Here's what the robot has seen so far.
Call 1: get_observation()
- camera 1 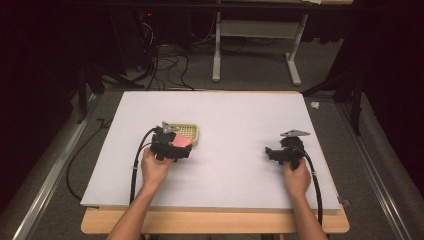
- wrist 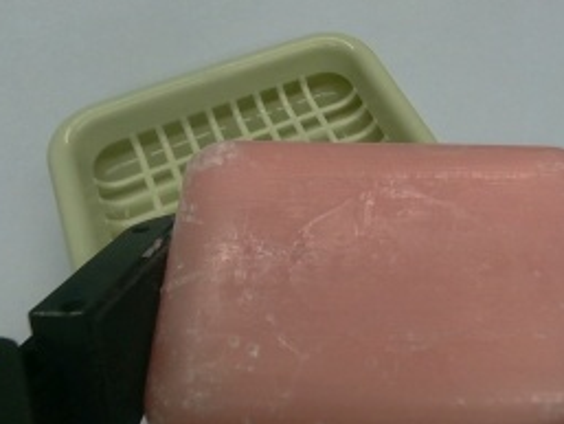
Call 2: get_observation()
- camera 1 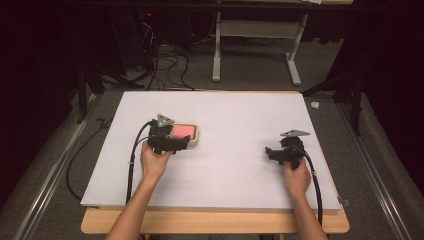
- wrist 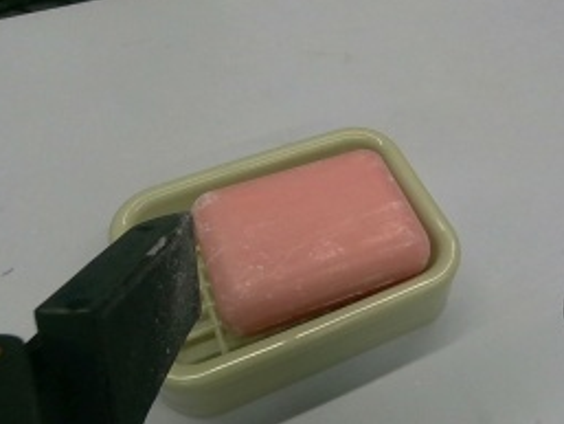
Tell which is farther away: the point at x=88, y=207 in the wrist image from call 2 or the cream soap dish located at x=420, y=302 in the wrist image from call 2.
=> The point at x=88, y=207 in the wrist image from call 2 is the farther one.
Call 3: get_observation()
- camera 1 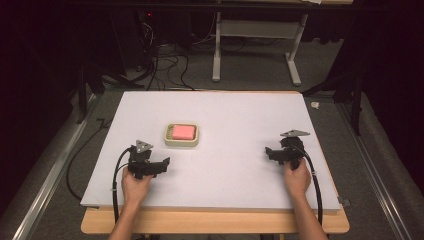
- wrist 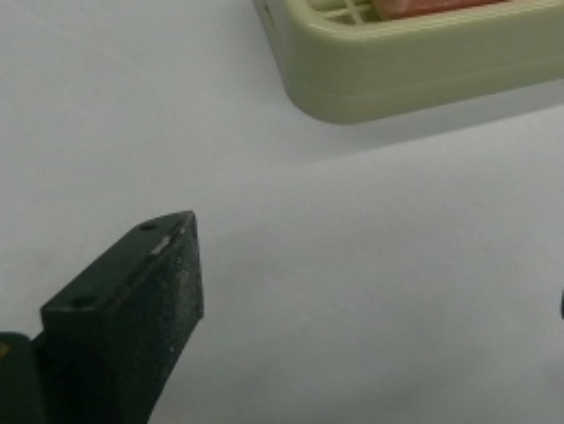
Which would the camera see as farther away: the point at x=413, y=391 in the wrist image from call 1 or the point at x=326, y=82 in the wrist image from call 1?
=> the point at x=326, y=82 in the wrist image from call 1
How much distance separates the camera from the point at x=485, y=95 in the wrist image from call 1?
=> That's 8.2 inches.
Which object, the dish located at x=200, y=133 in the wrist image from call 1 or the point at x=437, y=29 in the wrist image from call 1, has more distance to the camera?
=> Farther: the point at x=437, y=29 in the wrist image from call 1
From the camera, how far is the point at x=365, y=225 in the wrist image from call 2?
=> 6.6 inches, roughly.
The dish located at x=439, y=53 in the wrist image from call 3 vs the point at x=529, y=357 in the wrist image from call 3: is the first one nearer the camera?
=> No.
